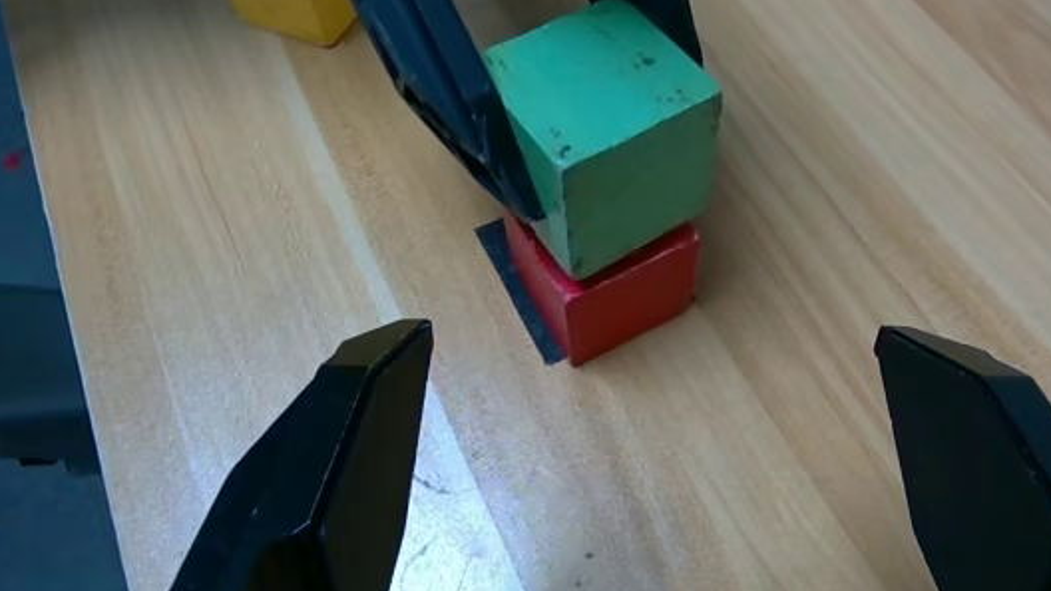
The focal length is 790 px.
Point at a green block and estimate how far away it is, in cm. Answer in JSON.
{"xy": [614, 112], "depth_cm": 16.6}
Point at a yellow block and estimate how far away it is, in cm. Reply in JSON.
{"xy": [305, 4], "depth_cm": 27.1}
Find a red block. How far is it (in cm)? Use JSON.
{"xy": [596, 313], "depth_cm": 20.7}
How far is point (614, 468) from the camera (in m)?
0.211
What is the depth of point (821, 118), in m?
0.269
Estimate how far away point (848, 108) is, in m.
0.270
